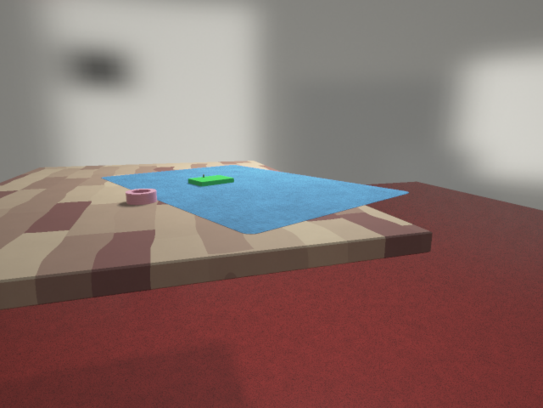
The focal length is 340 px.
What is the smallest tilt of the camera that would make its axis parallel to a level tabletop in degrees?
Around 13°
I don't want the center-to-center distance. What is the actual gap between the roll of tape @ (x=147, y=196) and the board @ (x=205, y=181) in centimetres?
Around 13.9 cm
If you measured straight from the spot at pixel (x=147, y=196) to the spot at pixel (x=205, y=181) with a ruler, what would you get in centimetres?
Around 18.4 cm
